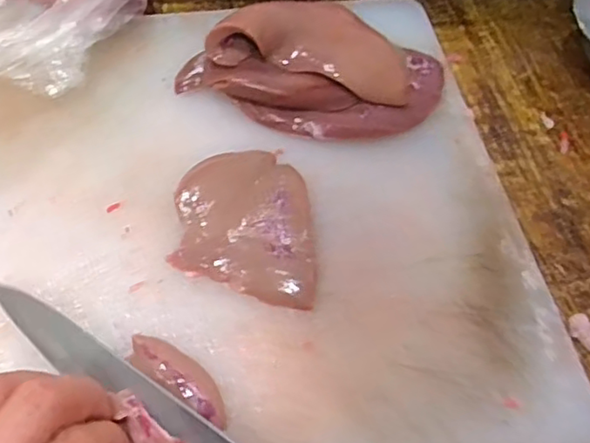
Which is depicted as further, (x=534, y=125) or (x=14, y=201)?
(x=534, y=125)

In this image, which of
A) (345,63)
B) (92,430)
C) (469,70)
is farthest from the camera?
(469,70)

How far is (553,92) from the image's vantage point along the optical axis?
0.410 m

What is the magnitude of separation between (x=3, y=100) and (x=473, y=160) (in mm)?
263

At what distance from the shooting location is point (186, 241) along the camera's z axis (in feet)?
1.026

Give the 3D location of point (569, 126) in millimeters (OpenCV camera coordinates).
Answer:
(170, -59, 397)

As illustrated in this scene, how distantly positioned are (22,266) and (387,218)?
0.186 m

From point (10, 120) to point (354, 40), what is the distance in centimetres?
20.1

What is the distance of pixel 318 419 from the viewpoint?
0.281m

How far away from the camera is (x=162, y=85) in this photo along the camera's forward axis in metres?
0.362

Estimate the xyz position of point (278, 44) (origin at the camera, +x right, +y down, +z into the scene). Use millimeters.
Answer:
(-10, -102, 361)

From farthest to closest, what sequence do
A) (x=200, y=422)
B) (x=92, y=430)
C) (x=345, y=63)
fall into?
(x=345, y=63)
(x=200, y=422)
(x=92, y=430)

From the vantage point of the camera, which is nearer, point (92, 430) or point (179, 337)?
point (92, 430)

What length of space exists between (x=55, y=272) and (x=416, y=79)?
231 millimetres

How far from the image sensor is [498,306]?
0.317 m

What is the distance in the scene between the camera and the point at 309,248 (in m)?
0.307

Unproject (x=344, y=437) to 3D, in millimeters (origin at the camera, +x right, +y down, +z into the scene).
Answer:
(22, 95, 278)

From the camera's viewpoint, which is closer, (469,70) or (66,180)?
(66,180)

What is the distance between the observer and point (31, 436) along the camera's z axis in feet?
0.675

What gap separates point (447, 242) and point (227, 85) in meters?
0.148

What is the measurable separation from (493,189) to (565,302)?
6.9 cm

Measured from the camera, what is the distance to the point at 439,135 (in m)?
0.365

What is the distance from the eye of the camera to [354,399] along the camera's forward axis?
288mm
